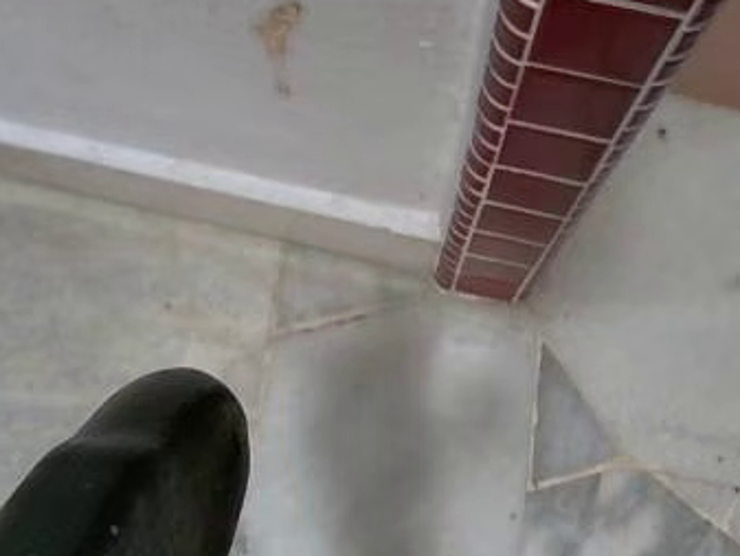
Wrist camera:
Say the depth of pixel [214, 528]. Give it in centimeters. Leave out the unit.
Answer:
9.2
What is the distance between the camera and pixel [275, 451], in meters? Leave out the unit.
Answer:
0.688
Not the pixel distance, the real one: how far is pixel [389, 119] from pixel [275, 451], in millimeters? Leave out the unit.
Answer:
306
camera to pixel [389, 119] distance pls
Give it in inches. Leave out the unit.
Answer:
19.2
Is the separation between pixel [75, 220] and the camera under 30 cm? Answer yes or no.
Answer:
no
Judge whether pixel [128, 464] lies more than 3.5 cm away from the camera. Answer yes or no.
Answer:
yes
